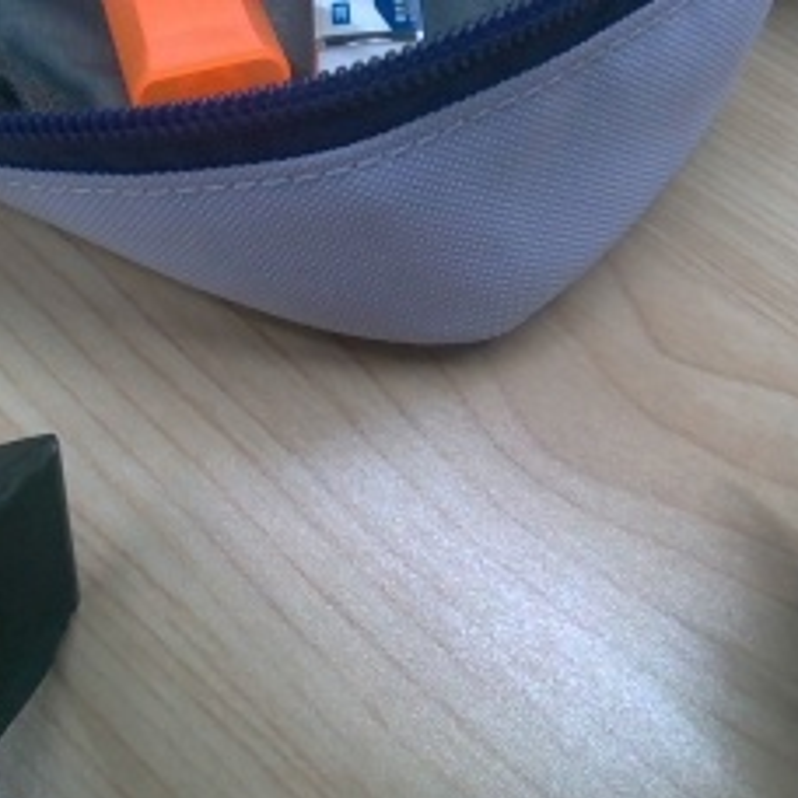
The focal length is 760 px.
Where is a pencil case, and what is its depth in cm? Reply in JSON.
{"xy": [386, 197], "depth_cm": 8.6}
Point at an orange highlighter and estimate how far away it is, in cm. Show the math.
Position in the image: (197, 43)
Opposite edges: (117, 52), (281, 52)
Apparent span = 281 - 117 = 164 px
Real span ≈ 2.4 cm
Depth = focal length × real span / apparent span = 760 × 2.4 / 164 = 11.1 cm
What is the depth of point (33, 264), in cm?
12.0
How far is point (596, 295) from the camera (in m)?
0.117
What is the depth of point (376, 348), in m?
0.113
